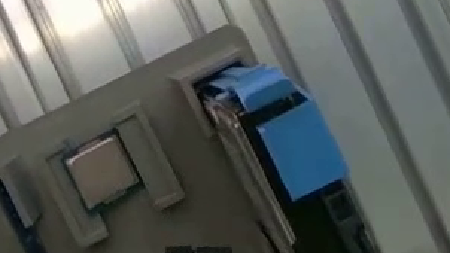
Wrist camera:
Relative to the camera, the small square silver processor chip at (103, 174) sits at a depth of 13 inches.
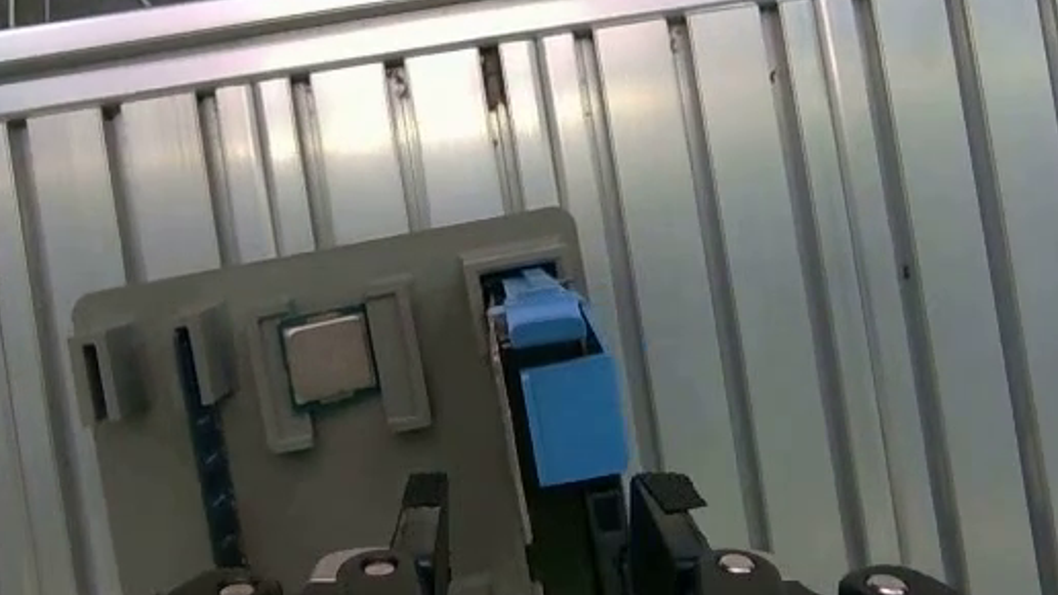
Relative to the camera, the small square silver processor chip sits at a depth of 13 inches.
